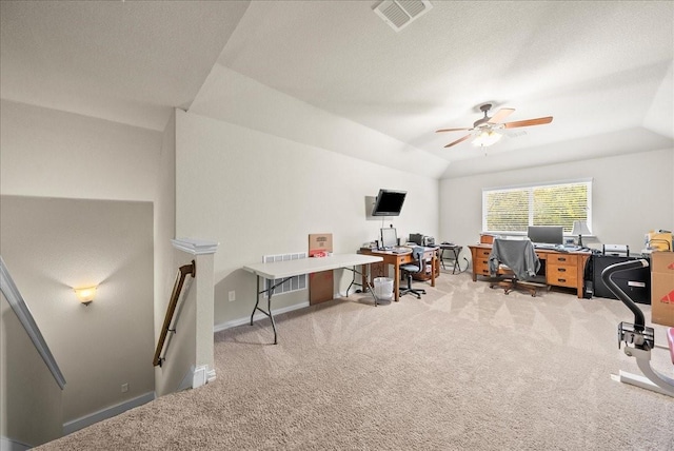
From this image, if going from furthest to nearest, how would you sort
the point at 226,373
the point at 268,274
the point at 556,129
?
1. the point at 556,129
2. the point at 268,274
3. the point at 226,373

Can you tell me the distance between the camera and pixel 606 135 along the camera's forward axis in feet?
13.9

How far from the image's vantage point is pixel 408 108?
3.38 meters

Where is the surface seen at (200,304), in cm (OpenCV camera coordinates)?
(-105, 60, 198)

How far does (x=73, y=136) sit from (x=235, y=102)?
6.35ft

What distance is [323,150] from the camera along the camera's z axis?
407 centimetres

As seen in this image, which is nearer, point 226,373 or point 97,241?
point 226,373

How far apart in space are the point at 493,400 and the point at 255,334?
227 centimetres

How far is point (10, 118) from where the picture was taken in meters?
2.57

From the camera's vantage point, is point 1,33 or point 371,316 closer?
point 1,33

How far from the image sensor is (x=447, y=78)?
267 cm

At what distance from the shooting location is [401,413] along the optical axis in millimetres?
1662

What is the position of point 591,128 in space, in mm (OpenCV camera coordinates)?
(3995, -1530, 4031)

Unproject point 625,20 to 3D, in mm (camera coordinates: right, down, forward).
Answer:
(2138, -1521, 1905)

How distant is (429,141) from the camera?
4734 millimetres

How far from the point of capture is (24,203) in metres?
3.25

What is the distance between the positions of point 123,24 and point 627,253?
21.1 ft

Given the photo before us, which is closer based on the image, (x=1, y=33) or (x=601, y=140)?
(x=1, y=33)

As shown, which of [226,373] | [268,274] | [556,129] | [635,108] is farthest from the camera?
[556,129]

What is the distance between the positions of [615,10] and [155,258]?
19.2 ft

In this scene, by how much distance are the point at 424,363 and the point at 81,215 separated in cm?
483

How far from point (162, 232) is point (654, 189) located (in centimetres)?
750

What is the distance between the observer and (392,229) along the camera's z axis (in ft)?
15.8
